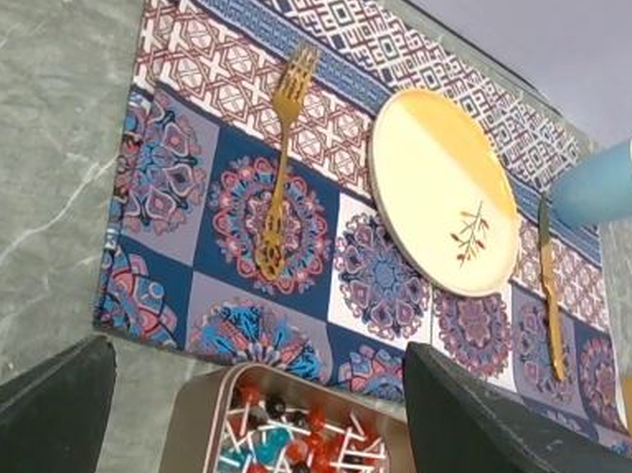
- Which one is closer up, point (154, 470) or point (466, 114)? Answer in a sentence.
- The closer one is point (154, 470).
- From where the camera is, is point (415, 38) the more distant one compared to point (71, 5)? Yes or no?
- Yes
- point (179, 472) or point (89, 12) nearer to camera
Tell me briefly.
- point (179, 472)
